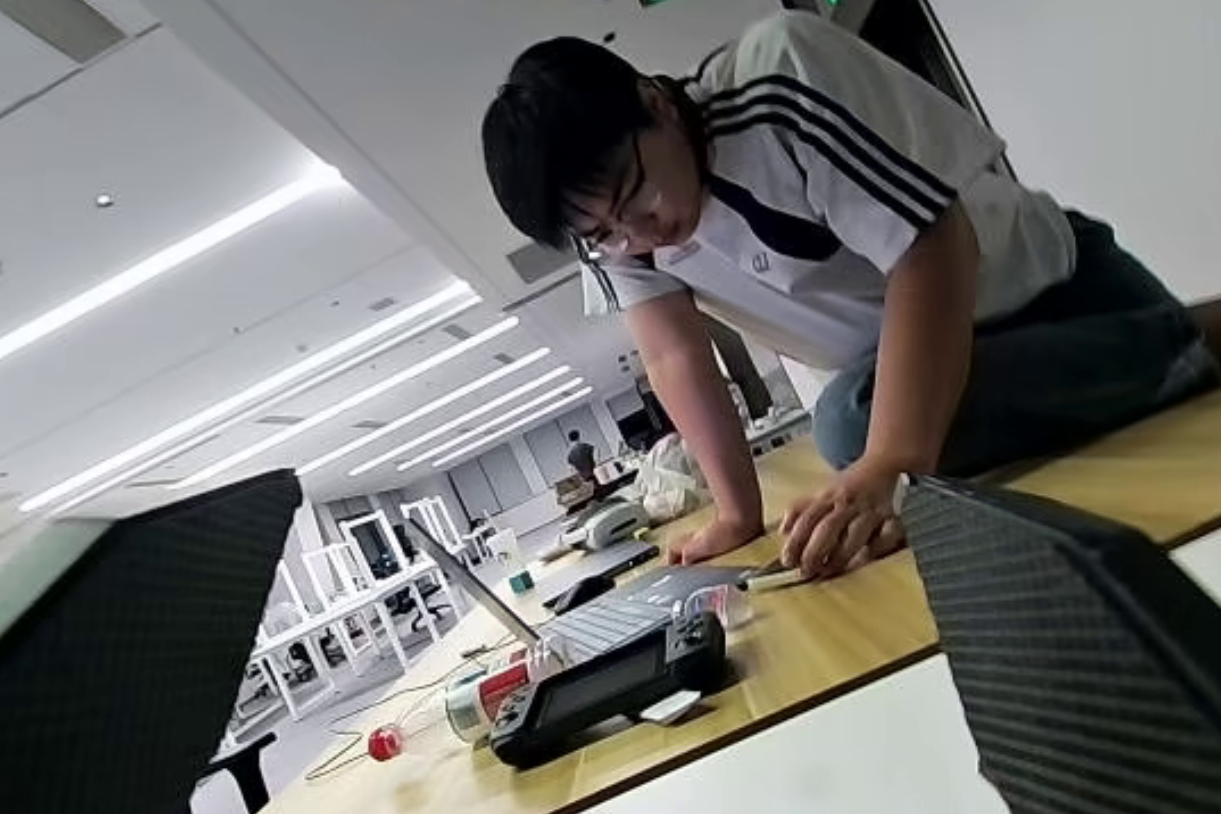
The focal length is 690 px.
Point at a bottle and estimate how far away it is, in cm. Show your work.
Location: (453, 715)
Edges: (458, 680), (483, 736)
Apparent size = √((483 − 458)² + (736 − 680)²) = 61 px
Physical size ≈ 5.6 cm
Depth = focal length × physical size ÷ apparent size = 690 × 5.6 ÷ 61 = 63.3 cm
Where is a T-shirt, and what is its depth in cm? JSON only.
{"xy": [835, 155], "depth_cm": 78.5}
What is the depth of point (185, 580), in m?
0.069
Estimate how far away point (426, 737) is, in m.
0.743
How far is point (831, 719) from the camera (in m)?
0.392
